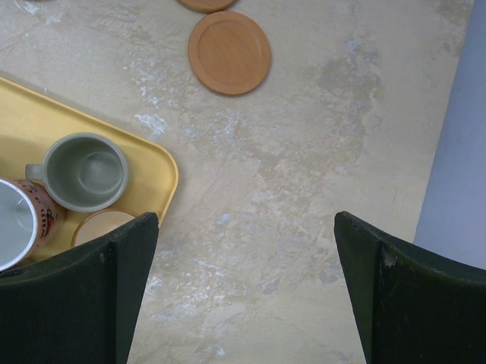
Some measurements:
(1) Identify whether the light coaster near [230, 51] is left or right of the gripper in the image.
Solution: With respect to the fingers, the light coaster near [230, 51] is located on the left.
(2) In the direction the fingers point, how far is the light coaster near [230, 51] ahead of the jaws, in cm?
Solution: The approach-axis offset between the TCP and the light coaster near [230, 51] is 23.2 centimetres.
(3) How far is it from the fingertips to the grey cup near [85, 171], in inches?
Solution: From the fingertips, the distance to the grey cup near [85, 171] comes to 8.3 inches.
